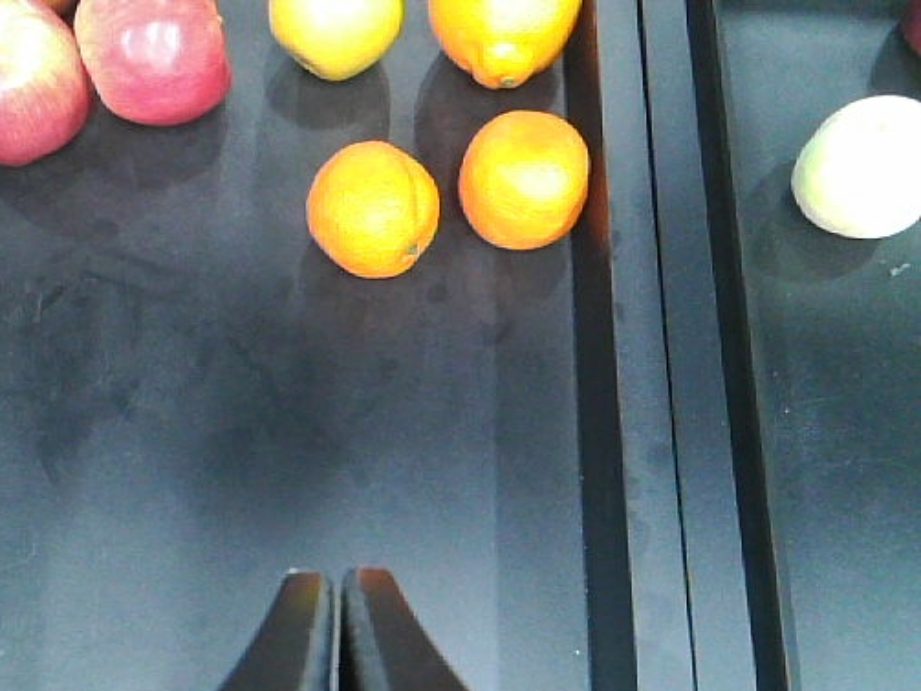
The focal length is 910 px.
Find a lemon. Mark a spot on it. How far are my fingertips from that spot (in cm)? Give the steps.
Where the fingertips would meet: at (342, 640), depth: about 12.0 cm
Lemon: at (337, 37), depth: about 54.6 cm
Forward = object depth - fingertip depth = 54.6 - 12.0 = 42.6 cm
Right of the fingertips: about -0.3 cm
Down from the fingertips: about -25.3 cm
Total distance = sqrt(forward^2 + right^2 + down^2) = sqrt(42.6^2 + (-0.3)^2 + (-25.3)^2) = 49.5 cm
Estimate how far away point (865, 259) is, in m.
0.551
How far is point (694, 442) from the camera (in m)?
0.439
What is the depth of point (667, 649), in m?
0.408
